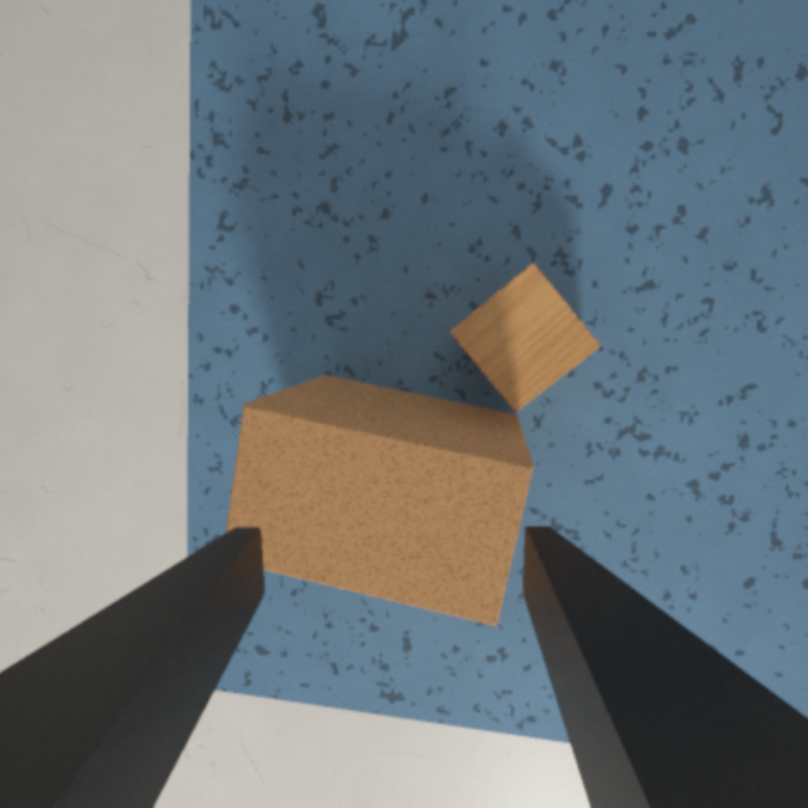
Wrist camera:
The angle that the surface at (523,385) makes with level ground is 0°.
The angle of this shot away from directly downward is 12°.
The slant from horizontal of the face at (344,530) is 0°.
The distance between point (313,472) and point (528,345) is 0.091 m.
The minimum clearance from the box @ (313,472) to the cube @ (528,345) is 0.007 m.
